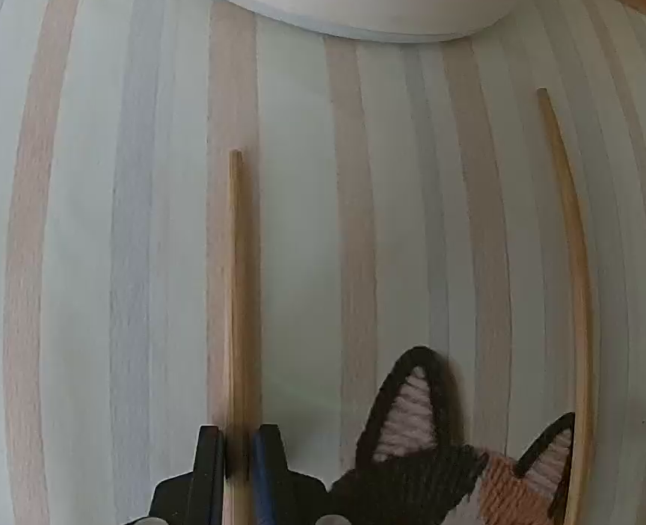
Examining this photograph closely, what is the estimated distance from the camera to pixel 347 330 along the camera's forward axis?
134 mm

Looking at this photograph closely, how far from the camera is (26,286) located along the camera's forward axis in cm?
11.5

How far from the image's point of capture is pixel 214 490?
3.41 inches

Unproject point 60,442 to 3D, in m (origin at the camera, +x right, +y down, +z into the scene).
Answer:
(-0.075, 0.052, 0.111)

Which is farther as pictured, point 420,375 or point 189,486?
point 420,375

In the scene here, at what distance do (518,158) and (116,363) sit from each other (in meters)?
0.151

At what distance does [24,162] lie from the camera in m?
0.121

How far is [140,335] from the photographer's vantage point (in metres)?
0.121

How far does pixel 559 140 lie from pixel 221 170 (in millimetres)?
129

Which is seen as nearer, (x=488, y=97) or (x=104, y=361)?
(x=104, y=361)

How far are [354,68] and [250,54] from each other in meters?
0.035

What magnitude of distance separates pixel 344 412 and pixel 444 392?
0.108 ft

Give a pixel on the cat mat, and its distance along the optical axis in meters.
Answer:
(469, 484), 0.131 meters

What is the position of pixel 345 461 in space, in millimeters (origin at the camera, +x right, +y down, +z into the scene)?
(8, 57, 124)

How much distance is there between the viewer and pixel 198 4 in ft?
0.459

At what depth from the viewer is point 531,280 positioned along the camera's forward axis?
15.0cm

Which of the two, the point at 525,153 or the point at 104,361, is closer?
the point at 104,361

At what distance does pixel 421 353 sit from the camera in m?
0.137
